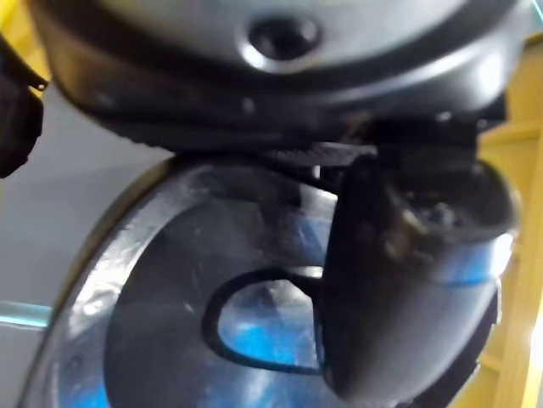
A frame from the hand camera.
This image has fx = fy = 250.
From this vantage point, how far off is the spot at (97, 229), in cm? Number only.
6.7
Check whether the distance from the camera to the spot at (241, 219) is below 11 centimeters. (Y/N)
Y.
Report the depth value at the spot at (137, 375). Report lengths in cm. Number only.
7.5
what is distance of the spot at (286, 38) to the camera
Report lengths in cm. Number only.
4.1
